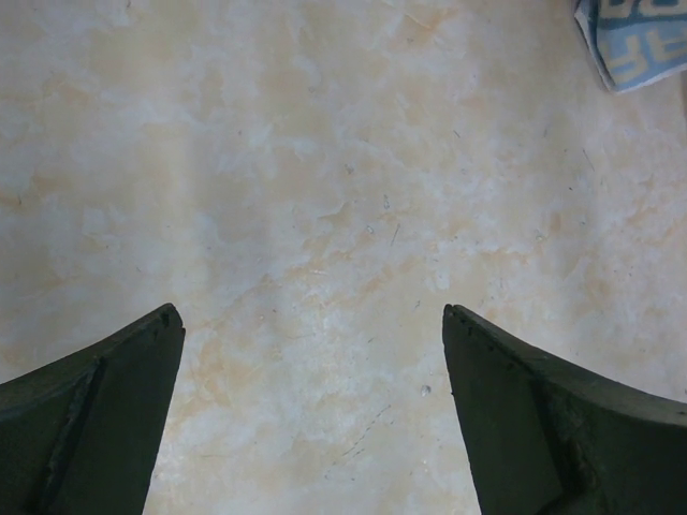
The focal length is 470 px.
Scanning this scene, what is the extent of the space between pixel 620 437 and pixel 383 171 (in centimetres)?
29.9

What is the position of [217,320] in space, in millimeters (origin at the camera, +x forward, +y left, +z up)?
(292, 81, -40)

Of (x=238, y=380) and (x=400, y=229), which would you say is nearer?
(x=238, y=380)

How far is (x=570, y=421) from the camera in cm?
7.9

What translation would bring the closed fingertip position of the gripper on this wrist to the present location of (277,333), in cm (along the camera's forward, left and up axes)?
(16.0, 3.4, -3.1)

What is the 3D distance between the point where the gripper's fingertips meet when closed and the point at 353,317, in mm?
187

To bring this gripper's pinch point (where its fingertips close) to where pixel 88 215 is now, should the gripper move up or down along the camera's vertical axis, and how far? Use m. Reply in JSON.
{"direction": "up", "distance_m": 0.044}

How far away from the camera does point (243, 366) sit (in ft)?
0.975

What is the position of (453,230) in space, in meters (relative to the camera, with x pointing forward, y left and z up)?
(0.377, -0.087, 0.022)

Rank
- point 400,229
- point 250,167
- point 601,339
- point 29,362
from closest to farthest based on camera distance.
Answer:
point 29,362 < point 250,167 < point 400,229 < point 601,339

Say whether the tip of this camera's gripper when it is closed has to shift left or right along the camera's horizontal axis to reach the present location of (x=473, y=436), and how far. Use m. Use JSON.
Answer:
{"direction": "right", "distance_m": 0.045}

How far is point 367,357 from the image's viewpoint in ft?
1.104

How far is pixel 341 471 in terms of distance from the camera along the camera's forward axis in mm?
323

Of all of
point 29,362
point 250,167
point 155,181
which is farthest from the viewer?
point 250,167

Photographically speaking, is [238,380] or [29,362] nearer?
[29,362]

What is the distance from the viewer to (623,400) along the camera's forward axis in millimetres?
80

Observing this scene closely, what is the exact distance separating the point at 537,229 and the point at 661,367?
0.208 meters

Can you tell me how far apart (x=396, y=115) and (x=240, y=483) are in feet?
0.931

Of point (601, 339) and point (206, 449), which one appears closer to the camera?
point (206, 449)

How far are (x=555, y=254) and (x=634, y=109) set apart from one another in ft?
0.621

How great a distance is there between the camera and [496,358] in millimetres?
109

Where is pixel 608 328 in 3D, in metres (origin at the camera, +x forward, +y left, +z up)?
(0.448, -0.246, -0.067)

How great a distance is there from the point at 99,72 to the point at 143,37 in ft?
0.120

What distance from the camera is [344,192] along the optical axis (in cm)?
33.6

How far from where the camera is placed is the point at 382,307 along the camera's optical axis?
344 millimetres

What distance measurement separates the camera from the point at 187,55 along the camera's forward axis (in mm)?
293

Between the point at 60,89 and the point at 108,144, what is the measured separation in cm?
4.1
